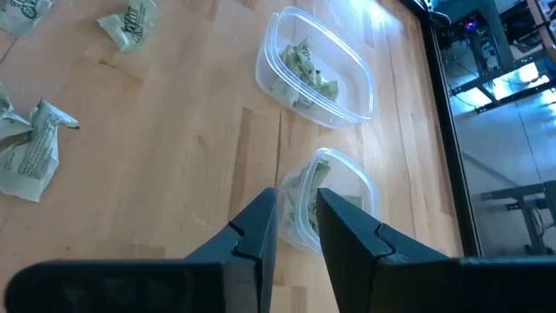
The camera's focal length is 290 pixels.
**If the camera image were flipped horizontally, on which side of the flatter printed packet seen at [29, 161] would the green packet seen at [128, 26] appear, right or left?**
Left.

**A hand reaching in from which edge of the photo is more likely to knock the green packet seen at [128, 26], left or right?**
Left.

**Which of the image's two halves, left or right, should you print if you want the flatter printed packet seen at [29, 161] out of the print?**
Right.

